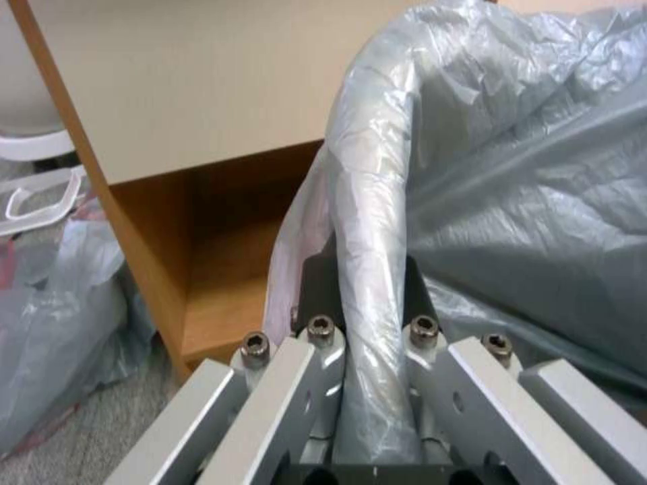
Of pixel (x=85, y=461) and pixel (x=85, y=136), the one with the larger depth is pixel (x=85, y=461).
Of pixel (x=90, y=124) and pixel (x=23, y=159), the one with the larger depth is pixel (x=23, y=159).
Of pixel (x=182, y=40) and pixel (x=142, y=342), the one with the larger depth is pixel (x=142, y=342).
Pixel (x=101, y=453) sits 43.7 cm from the camera.
